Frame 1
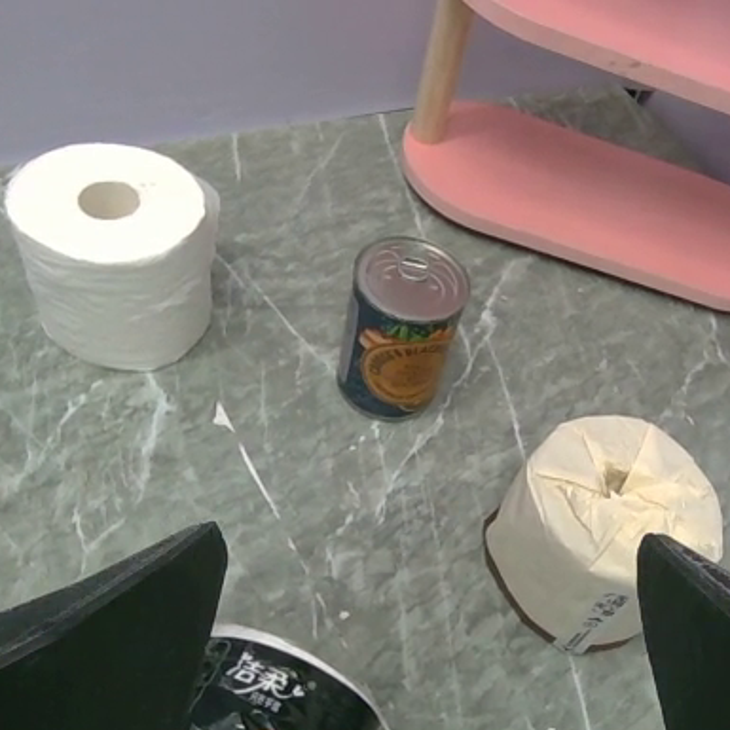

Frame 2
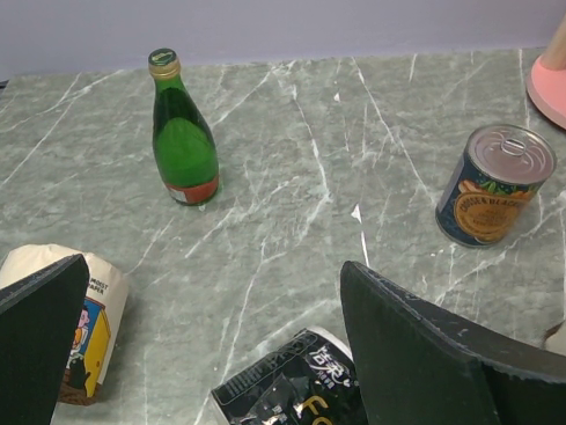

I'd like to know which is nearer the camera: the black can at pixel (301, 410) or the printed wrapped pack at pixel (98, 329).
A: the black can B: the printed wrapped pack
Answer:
A
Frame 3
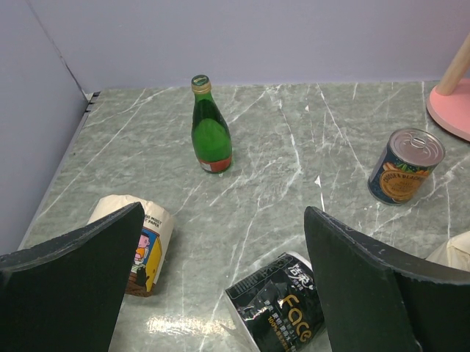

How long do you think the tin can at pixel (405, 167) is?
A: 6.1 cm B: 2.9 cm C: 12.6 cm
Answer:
C
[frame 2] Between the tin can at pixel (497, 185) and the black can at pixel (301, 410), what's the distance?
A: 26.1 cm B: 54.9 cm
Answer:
A
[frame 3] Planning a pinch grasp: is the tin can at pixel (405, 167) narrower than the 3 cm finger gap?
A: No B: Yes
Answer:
A
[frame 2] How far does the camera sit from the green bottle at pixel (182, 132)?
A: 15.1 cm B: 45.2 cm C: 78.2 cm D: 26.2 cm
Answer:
B
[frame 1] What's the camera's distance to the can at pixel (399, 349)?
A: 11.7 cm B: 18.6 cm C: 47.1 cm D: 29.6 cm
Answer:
C
